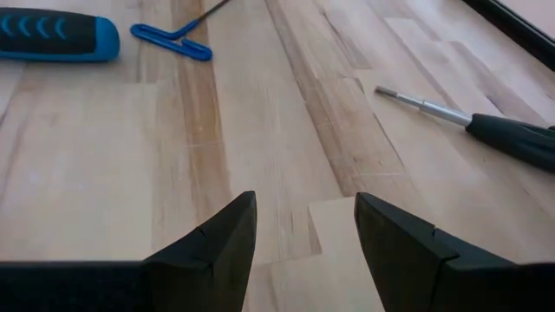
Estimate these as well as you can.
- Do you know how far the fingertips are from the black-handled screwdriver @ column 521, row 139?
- The distance from the fingertips to the black-handled screwdriver @ column 521, row 139 is 8.2 in.
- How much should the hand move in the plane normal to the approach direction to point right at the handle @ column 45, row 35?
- The sideways and vertical offset from the gripper's axis to the handle @ column 45, row 35 is 6.7 in to the left and 2.6 in up.
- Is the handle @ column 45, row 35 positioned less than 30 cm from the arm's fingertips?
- Yes.
